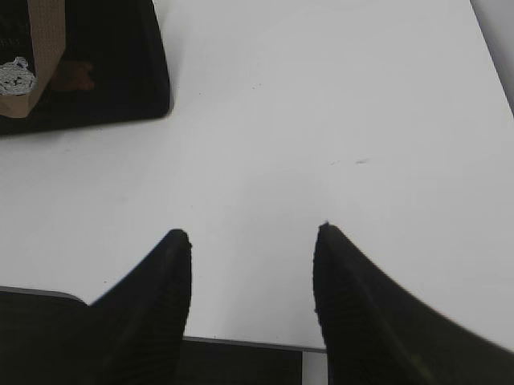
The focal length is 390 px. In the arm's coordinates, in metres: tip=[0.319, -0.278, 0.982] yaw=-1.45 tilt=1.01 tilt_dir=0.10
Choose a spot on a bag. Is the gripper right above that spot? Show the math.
Bag: pixel (33, 24)
Spot straight below the gripper: (241, 366)
Error right in the image: about -0.164 m
Error up in the image: about 0.225 m
Image right, in the arm's axes = (cos(yaw), sin(yaw)) = (cos(-1.45), sin(-1.45)) = (0.121, -0.993)
Image up, in the arm's axes = (-sin(yaw), cos(yaw)) = (0.993, 0.121)
Move = error right * image right + error up * image up = -0.164 * (0.121, -0.993) + 0.225 * (0.993, 0.121) = (0.204, 0.190) m
Target = tip + move = (0.319, -0.278) + (0.204, 0.190) = (0.523, -0.088) m
Distance to move = sqrt(0.204^2 + 0.190^2) = 0.279 m
Lined up (within 0.02 m)? 0.279 >= 0.02, so no
